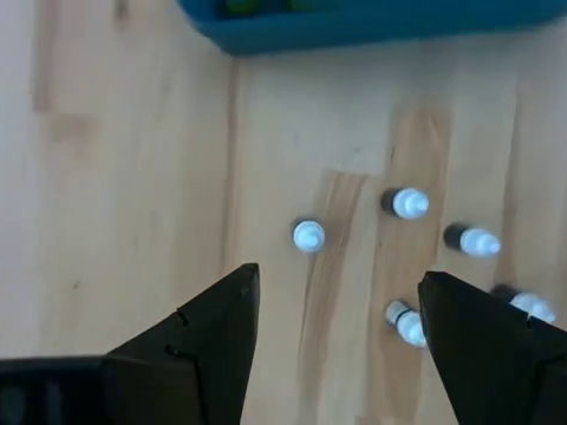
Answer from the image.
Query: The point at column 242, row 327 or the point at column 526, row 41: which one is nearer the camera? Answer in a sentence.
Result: Of the point at column 242, row 327 and the point at column 526, row 41, the lower depth value goes to the point at column 242, row 327.
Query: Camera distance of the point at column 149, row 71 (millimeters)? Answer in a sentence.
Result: The camera is separated from the point at column 149, row 71 by 239 mm.
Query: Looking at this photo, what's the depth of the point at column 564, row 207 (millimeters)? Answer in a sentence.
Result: Relative to the camera, the point at column 564, row 207 sits at a depth of 254 mm.
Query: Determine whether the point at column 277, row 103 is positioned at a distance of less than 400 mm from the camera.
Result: yes
